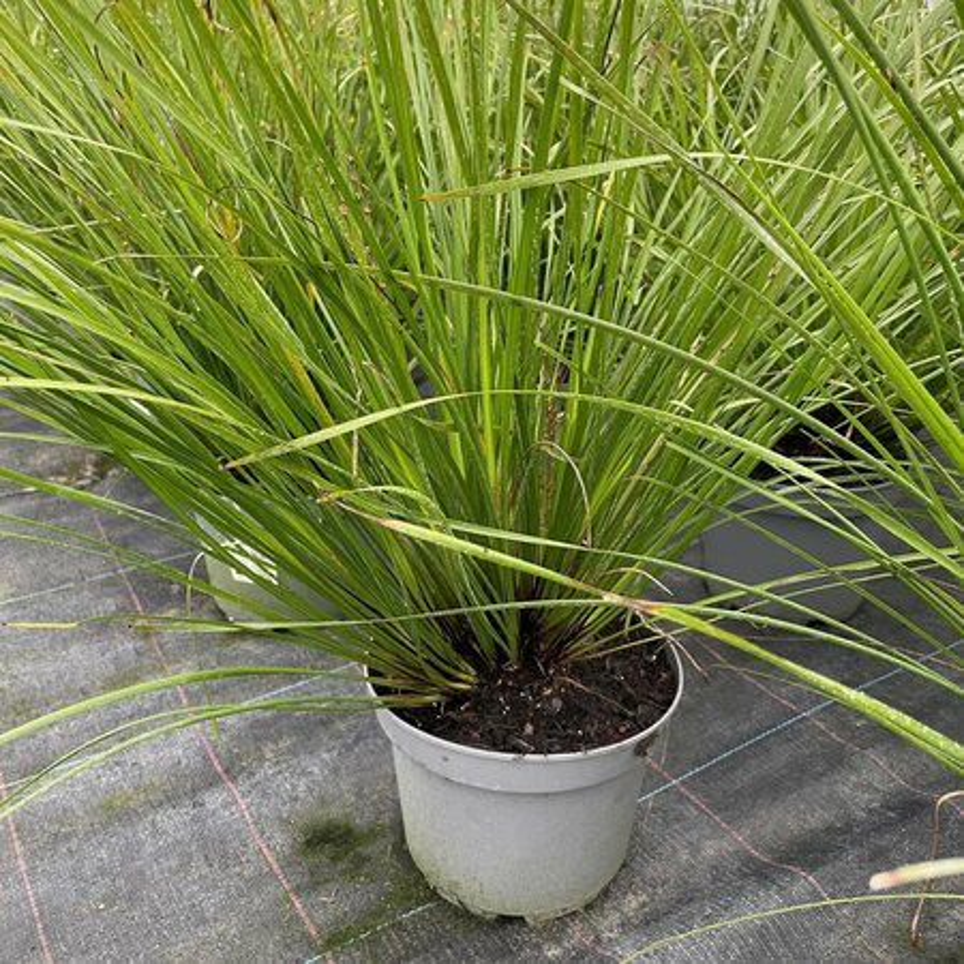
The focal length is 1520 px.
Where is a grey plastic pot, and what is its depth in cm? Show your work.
Location: (519, 819)
Endpoints: (403, 819), (635, 815)
Size in pixels = sqrt((635 - 403)^2 + (819 - 815)^2) = 232 px
Real size: about 15.2 cm
Distance from the camera = focal length * real size / size in pixels = 1520 * 15.2 / 232 = 99.6 cm
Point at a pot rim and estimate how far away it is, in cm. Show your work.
Location: (538, 757)
Endpoints: (380, 714), (675, 710)
Size in pixels = sqrt((675 - 380)^2 + (714 - 710)^2) = 295 px
Real size: about 18.4 cm
Distance from the camera = focal length * real size / size in pixels = 1520 * 18.4 / 295 = 94.8 cm
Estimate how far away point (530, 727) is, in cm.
97.2
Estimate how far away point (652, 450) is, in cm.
94.2
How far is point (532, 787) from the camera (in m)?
0.952
